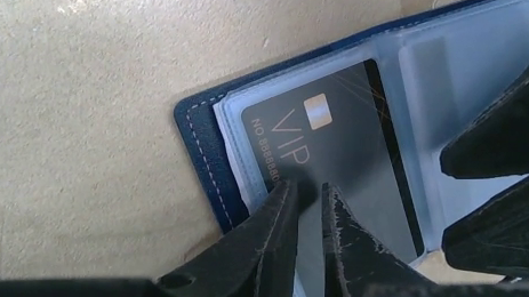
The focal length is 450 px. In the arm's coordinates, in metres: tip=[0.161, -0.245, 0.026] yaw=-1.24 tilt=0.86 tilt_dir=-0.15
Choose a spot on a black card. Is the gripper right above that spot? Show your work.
Black card: pixel (327, 131)
Going straight down, the gripper lands at: (301, 189)
Offset right in the picture ≈ 0.011 m
Offset up in the picture ≈ 0.020 m
Picture right, in the arm's axes = (cos(yaw), sin(yaw)) = (cos(-1.24), sin(-1.24)) = (0.325, -0.946)
Picture up, in the arm's axes = (-sin(yaw), cos(yaw)) = (0.946, 0.325)
Move = offset right · picture right + offset up · picture up = 0.011 · (0.325, -0.946) + 0.020 · (0.946, 0.325) = (0.022, -0.004) m
New position = tip + move = (0.161, -0.245) + (0.022, -0.004) = (0.183, -0.249) m
Length of the move = √(0.022² + (-0.004)²) = 0.022 m
Lined up (within 0.02 m)? 0.022 ≥ 0.02, so no
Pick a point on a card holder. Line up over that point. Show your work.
Card holder: pixel (446, 61)
Going straight down, the gripper lands at: (301, 189)
Offset right in the picture ≈ 0.065 m
Offset up in the picture ≈ 0.045 m
Picture right, in the arm's axes = (cos(yaw), sin(yaw)) = (cos(-1.24), sin(-1.24)) = (0.325, -0.946)
Picture up, in the arm's axes = (-sin(yaw), cos(yaw)) = (0.946, 0.325)
Move = offset right · picture right + offset up · picture up = 0.065 · (0.325, -0.946) + 0.045 · (0.946, 0.325) = (0.064, -0.047) m
New position = tip + move = (0.161, -0.245) + (0.064, -0.047) = (0.225, -0.292) m
Length of the move = √(0.064² + (-0.047)²) = 0.079 m
Lined up before moving (within 0.02 m)? 0.079 ≥ 0.02, so no
